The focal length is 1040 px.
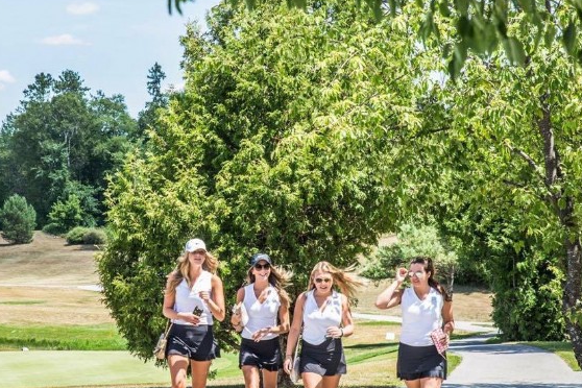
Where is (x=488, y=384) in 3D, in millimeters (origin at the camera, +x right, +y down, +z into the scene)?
(4218, 4072, 22497)

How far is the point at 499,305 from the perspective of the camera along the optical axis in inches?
1685

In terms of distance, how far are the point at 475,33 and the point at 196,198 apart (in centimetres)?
1689

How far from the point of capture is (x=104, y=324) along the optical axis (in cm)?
5209

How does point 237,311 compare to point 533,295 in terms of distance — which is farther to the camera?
point 533,295

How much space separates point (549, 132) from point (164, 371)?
67.3ft

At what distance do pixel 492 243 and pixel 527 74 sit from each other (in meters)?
29.6

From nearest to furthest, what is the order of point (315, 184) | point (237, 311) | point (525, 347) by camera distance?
point (237, 311) → point (315, 184) → point (525, 347)

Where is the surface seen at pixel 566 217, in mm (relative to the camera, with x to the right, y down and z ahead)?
(3097, 266, 11935)

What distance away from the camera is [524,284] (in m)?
41.1

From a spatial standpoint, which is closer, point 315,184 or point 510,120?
point 510,120

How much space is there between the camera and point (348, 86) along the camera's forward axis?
13.8 metres

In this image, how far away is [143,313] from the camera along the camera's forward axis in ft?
71.3

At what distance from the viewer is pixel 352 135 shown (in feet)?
37.6

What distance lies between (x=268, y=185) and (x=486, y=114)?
31.0ft

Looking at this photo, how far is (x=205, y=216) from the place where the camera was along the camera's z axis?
68.6 feet

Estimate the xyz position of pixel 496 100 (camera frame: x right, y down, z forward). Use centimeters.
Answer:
(207, -94, 1065)

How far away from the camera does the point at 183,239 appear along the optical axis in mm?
21204

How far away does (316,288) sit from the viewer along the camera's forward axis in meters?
10.4

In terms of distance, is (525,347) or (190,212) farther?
(525,347)

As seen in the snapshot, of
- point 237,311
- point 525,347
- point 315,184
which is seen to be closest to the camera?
point 237,311

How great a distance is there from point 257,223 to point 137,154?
4.87m

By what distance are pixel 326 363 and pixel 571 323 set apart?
3.07 metres
